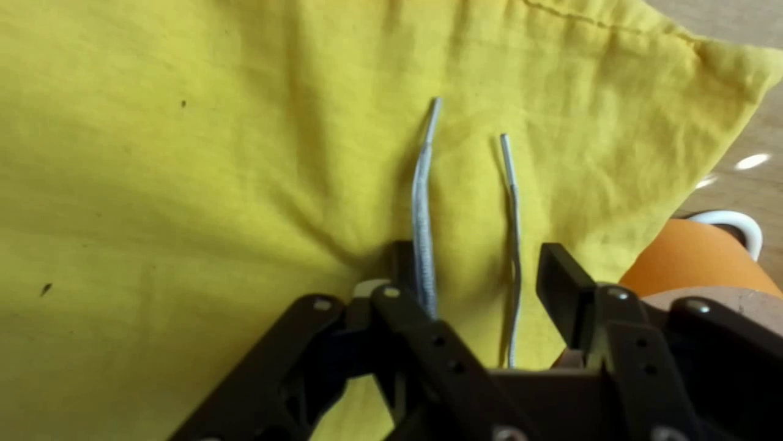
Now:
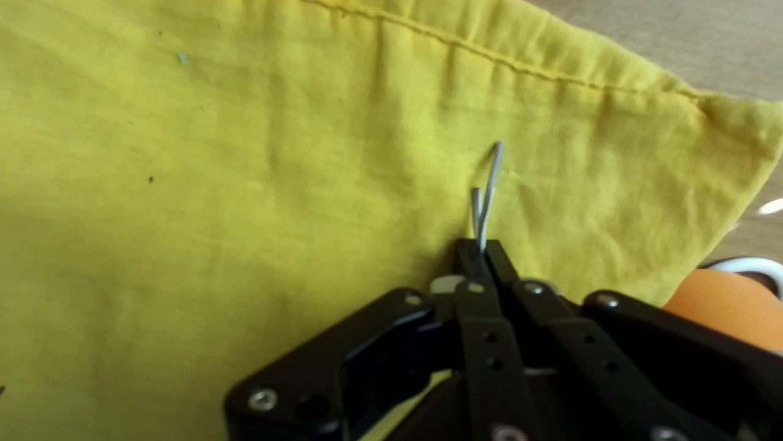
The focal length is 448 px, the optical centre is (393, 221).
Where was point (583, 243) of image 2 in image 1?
[580, 179]
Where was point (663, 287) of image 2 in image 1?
[652, 221]
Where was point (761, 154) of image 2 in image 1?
[745, 97]
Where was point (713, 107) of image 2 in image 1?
[707, 51]
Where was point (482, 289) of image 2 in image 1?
on the gripper
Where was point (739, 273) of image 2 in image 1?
[713, 224]
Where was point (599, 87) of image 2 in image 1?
[607, 26]
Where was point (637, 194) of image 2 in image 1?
[631, 135]
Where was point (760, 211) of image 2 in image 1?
[737, 166]
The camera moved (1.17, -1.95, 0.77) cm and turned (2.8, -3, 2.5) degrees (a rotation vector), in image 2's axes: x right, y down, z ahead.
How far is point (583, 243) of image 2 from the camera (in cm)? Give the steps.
In image 1: (580, 179)
Lens distortion: small
With the camera's turn undone = (580, 179) rotated by (-2.8, 3, -2.5) degrees = (606, 191)
Parallax in y = 191 - 243 = -52 px
Pixels from centre = 191 - 221 = -30 px
Depth = (focal length * move down - pixels from centre * move ahead) / parallax = (448 * (-1.95) - (-30) * 0.77) / (-52) = (-873.6 - (-23.1)) / (-52) = -850.5 / (-52) = 16.4 cm
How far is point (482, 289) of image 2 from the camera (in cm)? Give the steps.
In image 1: it moves with the camera, so can't triangulate
Depth by eye ~ 12.7 cm
